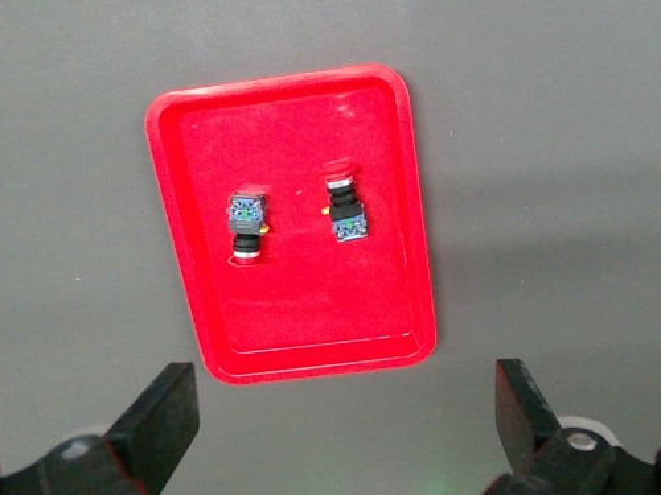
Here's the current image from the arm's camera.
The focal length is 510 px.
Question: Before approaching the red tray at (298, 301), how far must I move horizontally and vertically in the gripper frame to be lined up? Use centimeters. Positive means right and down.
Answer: [-8.5, 9.0]

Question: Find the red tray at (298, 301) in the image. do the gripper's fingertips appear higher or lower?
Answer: lower

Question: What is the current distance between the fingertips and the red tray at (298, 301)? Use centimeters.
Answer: 43.6

